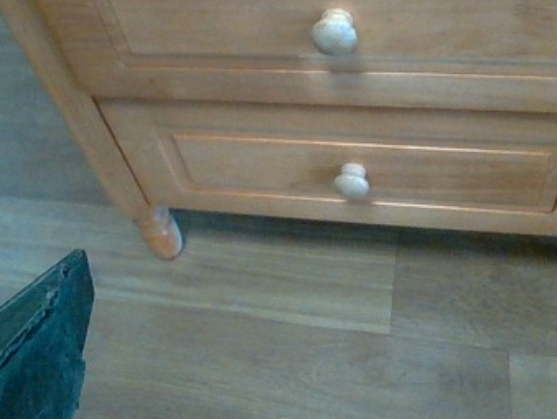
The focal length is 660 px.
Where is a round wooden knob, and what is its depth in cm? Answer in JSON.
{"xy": [335, 37], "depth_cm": 36.2}
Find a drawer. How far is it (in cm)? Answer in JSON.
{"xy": [511, 174], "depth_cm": 46.5}
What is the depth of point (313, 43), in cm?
37.3
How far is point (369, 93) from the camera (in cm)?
41.7
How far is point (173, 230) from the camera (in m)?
0.650
